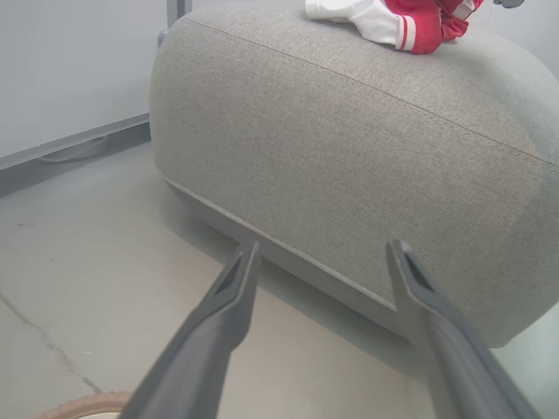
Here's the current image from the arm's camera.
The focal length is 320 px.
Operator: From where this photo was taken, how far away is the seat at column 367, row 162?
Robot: about 0.289 metres
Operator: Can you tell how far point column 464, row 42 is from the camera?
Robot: about 0.382 metres
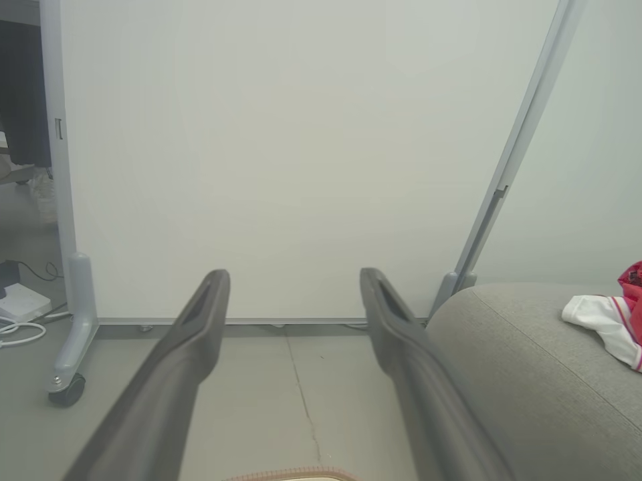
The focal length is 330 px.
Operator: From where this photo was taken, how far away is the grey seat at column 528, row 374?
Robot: about 0.489 metres
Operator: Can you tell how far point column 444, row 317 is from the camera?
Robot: about 0.665 metres
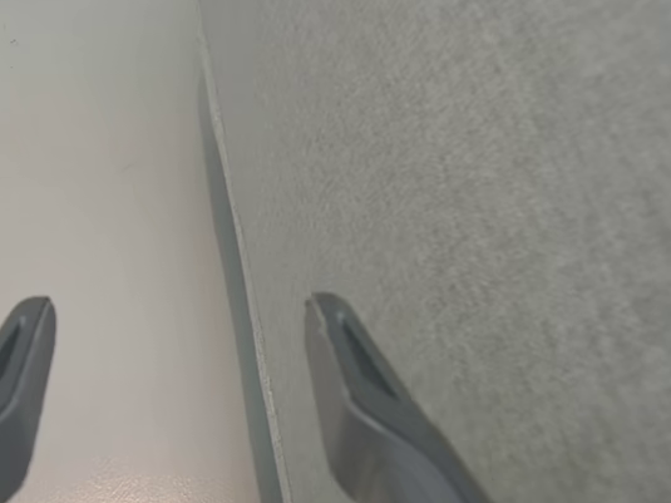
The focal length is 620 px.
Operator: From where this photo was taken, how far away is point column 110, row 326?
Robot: about 0.384 metres
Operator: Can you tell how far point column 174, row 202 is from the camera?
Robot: about 0.435 metres
